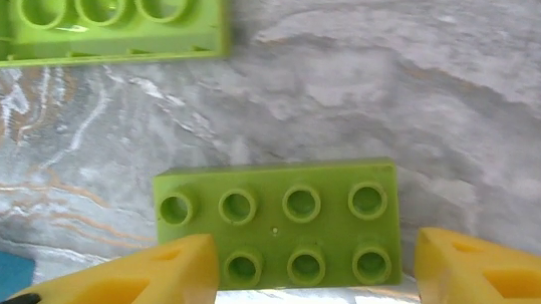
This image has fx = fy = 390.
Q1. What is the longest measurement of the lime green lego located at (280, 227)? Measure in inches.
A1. 2.4 inches

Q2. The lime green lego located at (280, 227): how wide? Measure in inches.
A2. 1.2 inches

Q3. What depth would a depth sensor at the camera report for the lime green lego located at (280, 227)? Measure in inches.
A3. 3.8 inches

